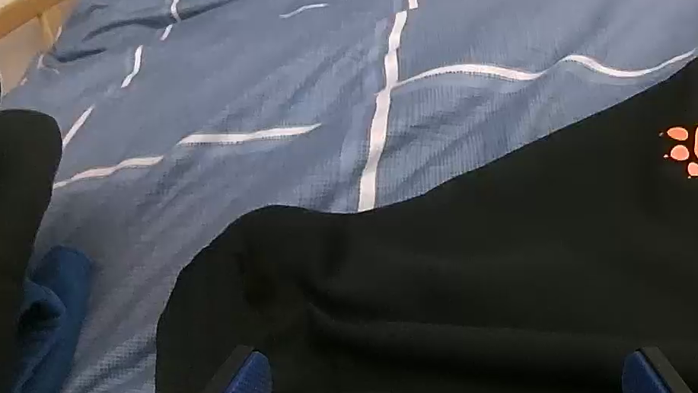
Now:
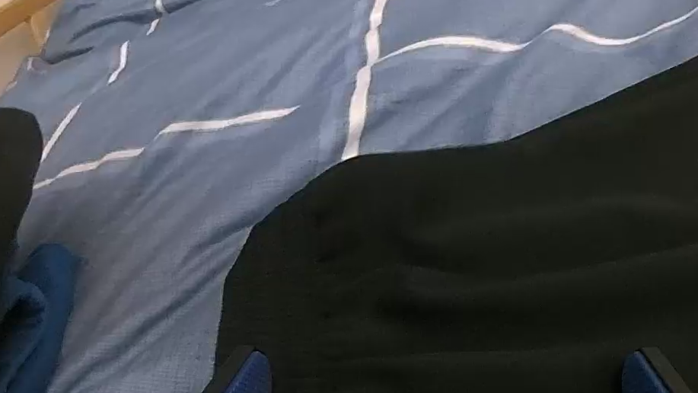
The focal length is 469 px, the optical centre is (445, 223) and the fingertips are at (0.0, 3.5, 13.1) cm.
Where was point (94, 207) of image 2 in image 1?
[111, 212]
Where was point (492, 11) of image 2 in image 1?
[509, 39]
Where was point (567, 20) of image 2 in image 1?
[582, 50]
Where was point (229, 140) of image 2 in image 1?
[250, 154]
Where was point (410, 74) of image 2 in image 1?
[429, 99]
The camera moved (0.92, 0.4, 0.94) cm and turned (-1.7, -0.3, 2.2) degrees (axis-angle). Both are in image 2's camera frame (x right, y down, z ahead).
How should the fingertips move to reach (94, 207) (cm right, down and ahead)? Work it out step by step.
Match in image 1: (111, 212)
Lens distortion: too large to triangulate
Estimated depth ~ 23.7 cm
Right of the camera ~ -22.3 cm
Down from the camera ~ -1.0 cm
Offset = (right, down, depth) - fingertips = (-22.3, -1.0, 23.7) - (0.0, 3.5, 13.1) = (-22.3, -4.5, 10.6) cm
Between the fingers? no
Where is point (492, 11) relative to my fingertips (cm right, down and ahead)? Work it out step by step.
Match in image 1: (509, 39)
Lens distortion: large, but it has little effect on this depth
Corrected for the turn = (509, 39) rotated by (1.7, 0.3, -2.2) degrees = (505, 20)
Shift in x = 505 - 492 = 13 px
Pixels from centre = 505 - 445 = 60 px
Depth = (focal length * move right - pixels from centre * move ahead) / shift = (469 * 0.92 - 60 * 0.94) / 13 = (431.48 - 56.4) / 13 = 375.08 / 13 = 28.9 cm
Right of the camera ~ 3.1 cm
Down from the camera ~ -14.0 cm
Offset = (right, down, depth) - fingertips = (3.1, -14.0, 28.9) - (0.0, 3.5, 13.1) = (3.1, -17.5, 15.8) cm
Between the fingers? no
